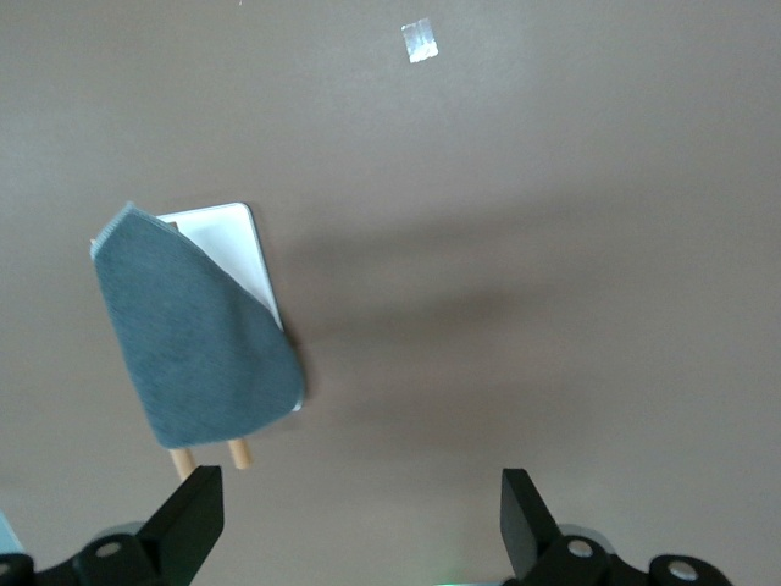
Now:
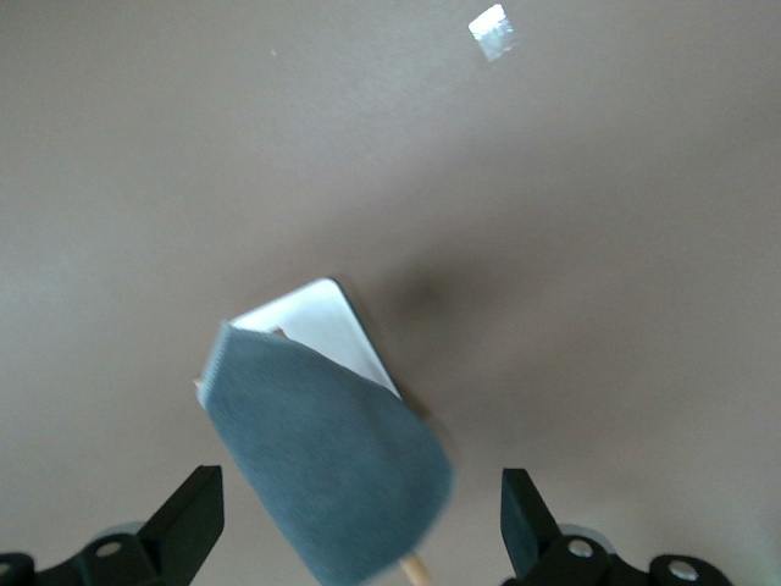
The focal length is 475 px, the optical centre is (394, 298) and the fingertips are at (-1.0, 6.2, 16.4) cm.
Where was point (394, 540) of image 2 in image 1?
[225, 421]
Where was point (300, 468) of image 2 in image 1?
[159, 335]
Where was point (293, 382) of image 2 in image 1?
[171, 266]
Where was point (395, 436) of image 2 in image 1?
[255, 342]
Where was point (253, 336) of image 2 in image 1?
[148, 218]
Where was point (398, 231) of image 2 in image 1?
[309, 181]
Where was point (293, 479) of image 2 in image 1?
[151, 341]
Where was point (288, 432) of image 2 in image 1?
[157, 304]
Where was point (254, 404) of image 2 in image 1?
[134, 272]
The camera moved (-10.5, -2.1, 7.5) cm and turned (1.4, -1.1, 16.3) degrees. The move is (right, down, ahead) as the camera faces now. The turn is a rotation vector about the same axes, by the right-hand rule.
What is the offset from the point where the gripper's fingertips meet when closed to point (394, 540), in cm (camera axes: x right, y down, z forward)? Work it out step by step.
In image 1: (225, 421)
Lens distortion: small
Without the rotation = (225, 421) rotated by (-1.4, 1.1, -16.3) degrees = (277, 474)
Shift in x = 277 - 394 = -117 px
Pixels from centre = 277 - 394 = -117 px
Depth = (focal length × move right - pixels from centre × move ahead) / shift = (475 × (-10.5) - (-117) × 7.5) / (-117) = (-4987.5 - (-877.5)) / (-117) = -4110 / (-117) = 35.1 cm
Right of the camera = (x - centre x) × depth / focal length = (394 - 394) × 35.1 / 475 = 0.0 cm
Down from the camera = (y - centre y) × depth / focal length = (540 - 298) × 35.1 / 475 = 17.9 cm
From the fingertips = (right, down, depth) - fingertips = (0.0, 17.9, 35.1) - (-1.0, 6.2, 16.4) = (1.0, 11.7, 18.7) cm
Between the fingers? no
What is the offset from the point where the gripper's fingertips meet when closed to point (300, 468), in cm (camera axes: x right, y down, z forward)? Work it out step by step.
In image 1: (159, 335)
Lens distortion: small
Without the rotation = (159, 335) rotated by (-1.4, 1.1, -16.3) degrees = (191, 409)
Shift in x = 191 - 300 = -109 px
Pixels from centre = 191 - 394 = -203 px
Depth = (focal length × move right - pixels from centre × move ahead) / shift = (475 × (-10.5) - (-203) × 7.5) / (-109) = (-4987.5 - (-1522.5)) / (-109) = -3465 / (-109) = 31.8 cm
Right of the camera = (x - centre x) × depth / focal length = (300 - 394) × 31.8 / 475 = -6.3 cm
Down from the camera = (y - centre y) × depth / focal length = (468 - 298) × 31.8 / 475 = 11.4 cm
From the fingertips = (right, down, depth) - fingertips = (-6.3, 11.4, 31.8) - (-1.0, 6.2, 16.4) = (-5.3, 5.2, 15.4) cm
Between the fingers? no
